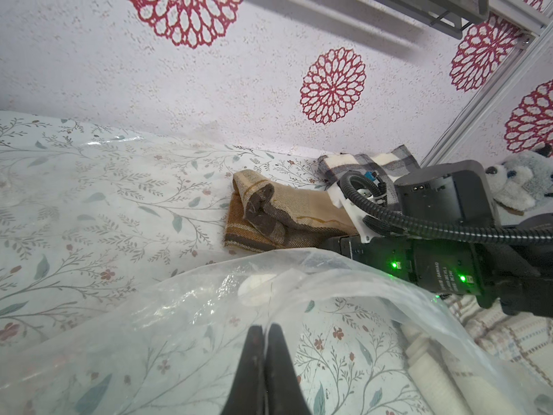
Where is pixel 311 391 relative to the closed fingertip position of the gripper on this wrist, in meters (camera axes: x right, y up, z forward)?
(0.041, -0.141, 0.164)

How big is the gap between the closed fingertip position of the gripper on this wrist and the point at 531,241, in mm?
191

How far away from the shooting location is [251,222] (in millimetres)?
346

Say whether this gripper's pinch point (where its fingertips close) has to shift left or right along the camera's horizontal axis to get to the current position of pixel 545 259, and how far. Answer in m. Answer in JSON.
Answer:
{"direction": "right", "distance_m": 0.197}

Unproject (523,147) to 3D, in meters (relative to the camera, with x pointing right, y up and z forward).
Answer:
(0.625, 0.142, 0.601)

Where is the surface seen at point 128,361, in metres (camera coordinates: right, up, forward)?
(-0.147, -0.143, 0.228)

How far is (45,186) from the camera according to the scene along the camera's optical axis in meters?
0.332

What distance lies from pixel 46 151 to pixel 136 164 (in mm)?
134

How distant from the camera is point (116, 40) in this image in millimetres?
413

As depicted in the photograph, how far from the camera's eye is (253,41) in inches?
18.45

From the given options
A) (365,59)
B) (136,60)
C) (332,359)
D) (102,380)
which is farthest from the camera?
(365,59)

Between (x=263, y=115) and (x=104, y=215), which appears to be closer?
(x=104, y=215)

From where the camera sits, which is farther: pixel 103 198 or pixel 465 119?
pixel 465 119

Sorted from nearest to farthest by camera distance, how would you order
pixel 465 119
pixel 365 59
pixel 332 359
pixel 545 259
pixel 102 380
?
pixel 545 259 → pixel 102 380 → pixel 332 359 → pixel 365 59 → pixel 465 119

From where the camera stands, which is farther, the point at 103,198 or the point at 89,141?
the point at 89,141

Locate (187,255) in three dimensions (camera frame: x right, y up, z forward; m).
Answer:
(-0.126, -0.064, 0.327)

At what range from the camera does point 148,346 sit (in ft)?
0.791

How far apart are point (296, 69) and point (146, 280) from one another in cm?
49.2

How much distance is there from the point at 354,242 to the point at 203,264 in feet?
0.667

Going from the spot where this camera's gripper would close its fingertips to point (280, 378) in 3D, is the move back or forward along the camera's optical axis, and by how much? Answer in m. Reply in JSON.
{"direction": "back", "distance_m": 0.027}

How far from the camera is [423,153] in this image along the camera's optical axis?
0.788 meters

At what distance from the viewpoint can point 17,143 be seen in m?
0.370

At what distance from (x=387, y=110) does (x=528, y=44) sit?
1.110 ft

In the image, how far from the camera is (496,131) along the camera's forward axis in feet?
2.130

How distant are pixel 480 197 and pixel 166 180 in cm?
42.8

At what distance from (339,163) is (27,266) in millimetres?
535

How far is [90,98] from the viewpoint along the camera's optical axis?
457 millimetres
